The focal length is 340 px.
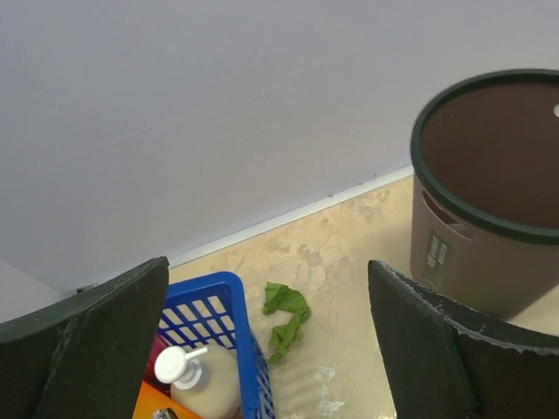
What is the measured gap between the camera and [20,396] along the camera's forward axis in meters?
0.065

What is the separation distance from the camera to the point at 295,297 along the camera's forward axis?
496 millimetres

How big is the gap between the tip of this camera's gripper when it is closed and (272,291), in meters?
0.350

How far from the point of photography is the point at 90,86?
37.3 centimetres

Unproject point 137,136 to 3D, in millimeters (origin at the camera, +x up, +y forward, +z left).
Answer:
(97, 434, 189)

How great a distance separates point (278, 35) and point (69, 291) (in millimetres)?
566

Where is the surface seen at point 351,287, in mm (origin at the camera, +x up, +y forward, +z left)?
(-111, 501, -98)

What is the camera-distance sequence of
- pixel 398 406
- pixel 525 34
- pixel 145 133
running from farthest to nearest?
pixel 525 34
pixel 145 133
pixel 398 406

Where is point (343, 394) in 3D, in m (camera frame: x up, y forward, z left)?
(-0.226, 0.421, -0.073)

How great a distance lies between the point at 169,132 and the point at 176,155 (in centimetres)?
4.0

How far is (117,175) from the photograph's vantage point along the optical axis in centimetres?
46.6

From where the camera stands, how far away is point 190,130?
1.477 ft

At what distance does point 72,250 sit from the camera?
0.544 metres

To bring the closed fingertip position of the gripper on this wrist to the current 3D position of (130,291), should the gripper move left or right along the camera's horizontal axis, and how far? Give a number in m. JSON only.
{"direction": "left", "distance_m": 0.042}

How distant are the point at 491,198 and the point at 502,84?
0.472 feet

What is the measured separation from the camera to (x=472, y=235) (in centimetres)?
27.7

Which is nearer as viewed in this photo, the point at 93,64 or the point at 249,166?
the point at 93,64

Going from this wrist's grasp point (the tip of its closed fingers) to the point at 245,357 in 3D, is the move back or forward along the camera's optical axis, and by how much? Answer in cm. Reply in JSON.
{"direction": "forward", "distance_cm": 13.2}

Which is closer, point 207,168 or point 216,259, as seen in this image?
point 207,168

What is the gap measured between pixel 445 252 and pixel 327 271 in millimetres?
219

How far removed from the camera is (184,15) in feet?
1.149

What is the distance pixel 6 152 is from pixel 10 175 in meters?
0.037

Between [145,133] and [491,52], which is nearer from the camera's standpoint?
[145,133]

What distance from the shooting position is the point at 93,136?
415 millimetres

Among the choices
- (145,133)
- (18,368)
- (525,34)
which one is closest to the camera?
(18,368)

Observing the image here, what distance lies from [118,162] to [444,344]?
0.465 meters

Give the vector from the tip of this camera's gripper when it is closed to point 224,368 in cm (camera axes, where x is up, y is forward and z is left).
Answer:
(-13.6, 19.8, 5.3)
